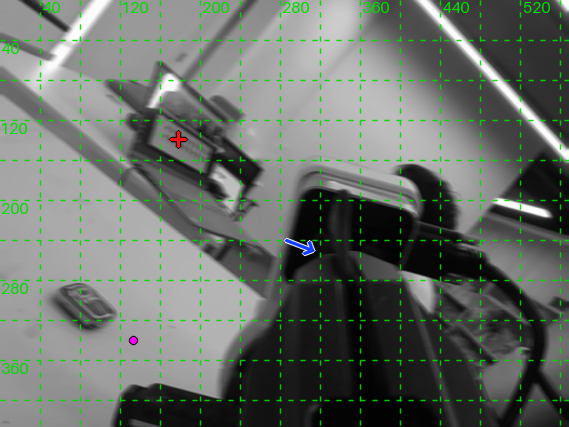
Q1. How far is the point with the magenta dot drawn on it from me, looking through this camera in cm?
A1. 34.8

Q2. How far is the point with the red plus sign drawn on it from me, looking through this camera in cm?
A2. 116.3

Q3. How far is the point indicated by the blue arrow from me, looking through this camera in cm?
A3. 16.3

